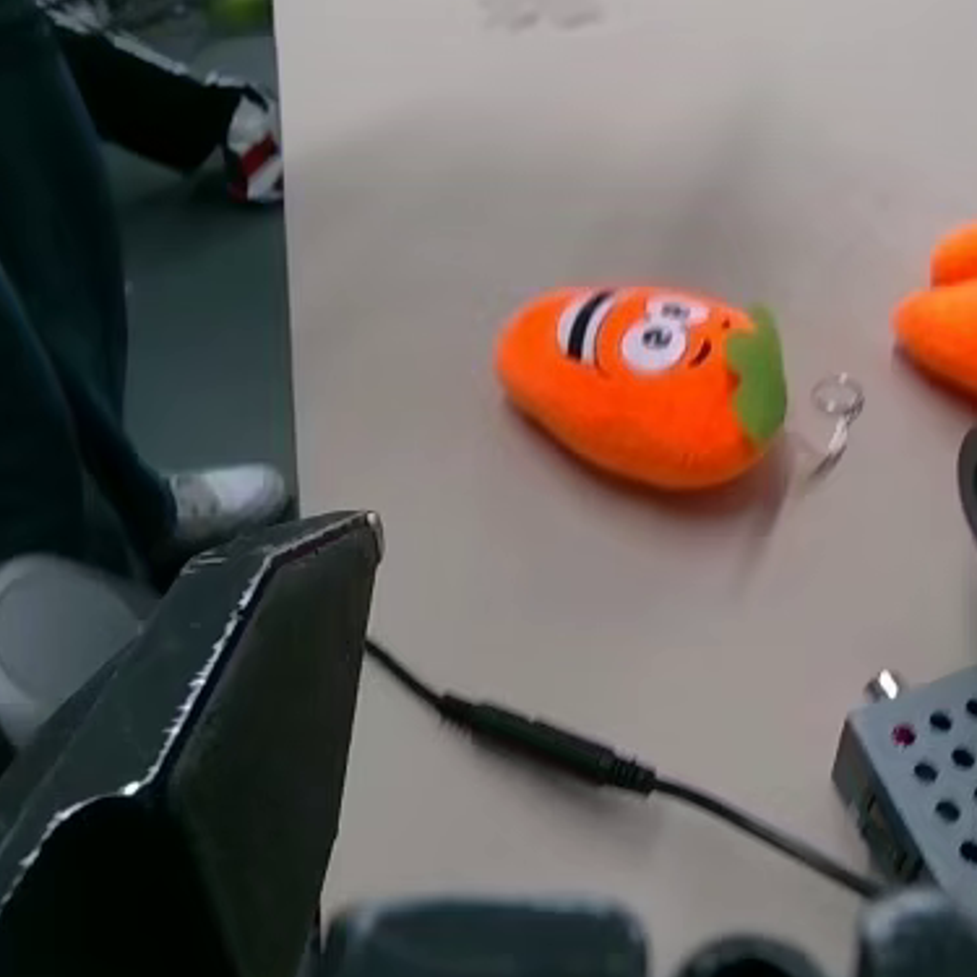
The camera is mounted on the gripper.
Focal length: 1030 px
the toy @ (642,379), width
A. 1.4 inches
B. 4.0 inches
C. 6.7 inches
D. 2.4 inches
D
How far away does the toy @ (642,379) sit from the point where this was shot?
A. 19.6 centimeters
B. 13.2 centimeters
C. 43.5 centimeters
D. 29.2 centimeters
D
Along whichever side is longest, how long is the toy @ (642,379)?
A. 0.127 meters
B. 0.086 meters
B
